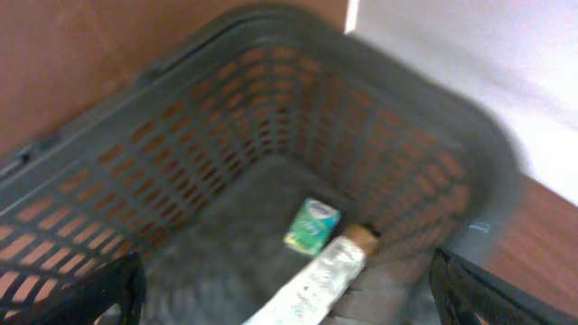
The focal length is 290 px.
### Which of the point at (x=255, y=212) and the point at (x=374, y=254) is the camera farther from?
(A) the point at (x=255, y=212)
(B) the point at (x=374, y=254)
A

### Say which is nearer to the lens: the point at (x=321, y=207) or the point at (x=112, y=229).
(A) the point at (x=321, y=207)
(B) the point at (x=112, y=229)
B

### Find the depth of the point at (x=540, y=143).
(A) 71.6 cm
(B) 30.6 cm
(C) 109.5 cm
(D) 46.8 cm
D

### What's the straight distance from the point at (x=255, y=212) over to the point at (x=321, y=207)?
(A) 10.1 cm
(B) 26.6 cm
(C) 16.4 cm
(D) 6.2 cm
A

